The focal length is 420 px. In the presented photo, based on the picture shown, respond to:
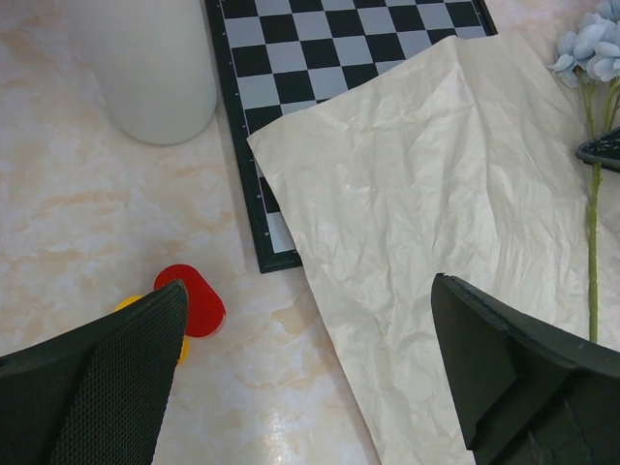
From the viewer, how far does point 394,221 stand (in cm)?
37.2

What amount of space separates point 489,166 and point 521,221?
0.060 meters

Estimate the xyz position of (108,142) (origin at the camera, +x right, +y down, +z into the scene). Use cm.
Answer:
(-18.7, -8.3, 39.0)

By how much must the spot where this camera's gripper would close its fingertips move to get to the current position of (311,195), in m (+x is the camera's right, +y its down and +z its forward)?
(0.000, -0.052, 0.215)

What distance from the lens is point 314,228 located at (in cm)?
35.8

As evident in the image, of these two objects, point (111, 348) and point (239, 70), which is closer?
point (111, 348)

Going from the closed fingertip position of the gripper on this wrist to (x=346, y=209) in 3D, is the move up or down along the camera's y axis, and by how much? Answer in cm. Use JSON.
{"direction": "up", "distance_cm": 3.9}

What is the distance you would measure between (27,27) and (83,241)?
0.766 ft

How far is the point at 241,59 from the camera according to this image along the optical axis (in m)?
0.413

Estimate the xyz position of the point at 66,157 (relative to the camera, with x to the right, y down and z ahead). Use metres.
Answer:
(-0.222, -0.068, 0.381)

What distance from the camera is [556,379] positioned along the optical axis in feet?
0.243

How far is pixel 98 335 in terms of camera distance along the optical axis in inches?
3.66

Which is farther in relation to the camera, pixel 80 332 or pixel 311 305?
pixel 311 305

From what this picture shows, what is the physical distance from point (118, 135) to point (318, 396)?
299mm

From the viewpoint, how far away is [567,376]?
0.071 meters

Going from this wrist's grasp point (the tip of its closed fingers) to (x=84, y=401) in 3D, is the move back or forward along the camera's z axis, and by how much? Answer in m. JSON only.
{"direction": "back", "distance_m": 0.068}

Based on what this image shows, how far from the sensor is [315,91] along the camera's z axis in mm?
413

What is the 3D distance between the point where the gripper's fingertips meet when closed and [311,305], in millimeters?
227

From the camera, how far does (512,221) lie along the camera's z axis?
384 mm

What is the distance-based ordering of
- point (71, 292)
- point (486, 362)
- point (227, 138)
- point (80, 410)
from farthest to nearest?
point (227, 138), point (71, 292), point (486, 362), point (80, 410)

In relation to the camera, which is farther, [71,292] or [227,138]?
[227,138]

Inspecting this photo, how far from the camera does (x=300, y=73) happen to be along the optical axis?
1.368 feet

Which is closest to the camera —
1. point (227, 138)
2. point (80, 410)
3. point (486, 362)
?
point (80, 410)

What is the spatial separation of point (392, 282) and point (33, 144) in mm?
346

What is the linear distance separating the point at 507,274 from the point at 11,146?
1.522 ft

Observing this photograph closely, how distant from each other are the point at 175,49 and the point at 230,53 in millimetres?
128

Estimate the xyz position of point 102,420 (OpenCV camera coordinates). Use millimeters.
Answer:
(-44, 40, 88)
